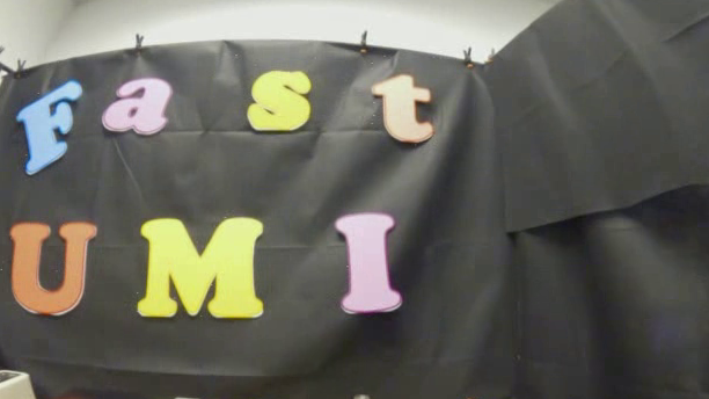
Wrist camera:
- Of the point at <616, 352> and the point at <301, 241>, which lies nearer to the camera?
- The point at <616, 352>.
- Report the point-to-point distance between the point at <510, 262> and the point at <485, 261>. In inches, please. Round it.
- 3 inches.
- Can you tell me which is farther away, the point at <110, 365> or the point at <510, 262>?
- The point at <510, 262>.
- Between the point at <401, 197> and the point at <490, 110>, what's closest to the camera?
- The point at <401, 197>.
- Distance of the point at <485, 261> from the lens (inches)? Round it.
- 41 inches.
